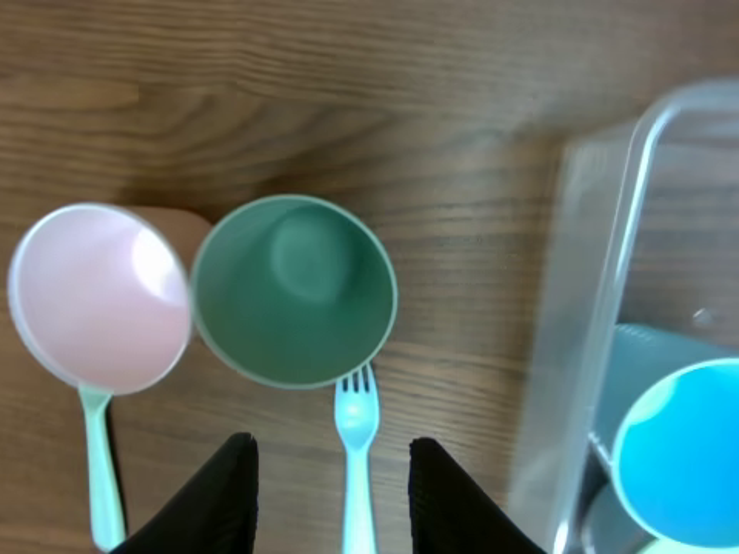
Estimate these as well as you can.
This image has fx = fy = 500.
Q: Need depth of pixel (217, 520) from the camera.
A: 2.5 inches
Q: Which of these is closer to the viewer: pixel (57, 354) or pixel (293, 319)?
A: Pixel (57, 354)
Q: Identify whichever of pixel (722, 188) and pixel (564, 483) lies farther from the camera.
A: Pixel (722, 188)
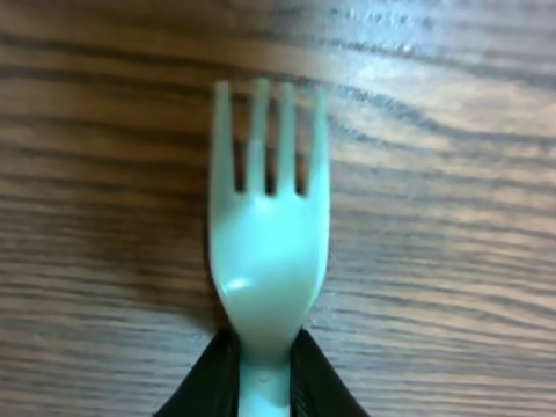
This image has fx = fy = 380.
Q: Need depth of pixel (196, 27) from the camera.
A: 2.8 inches
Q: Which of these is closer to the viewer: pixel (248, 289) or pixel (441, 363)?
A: Pixel (248, 289)
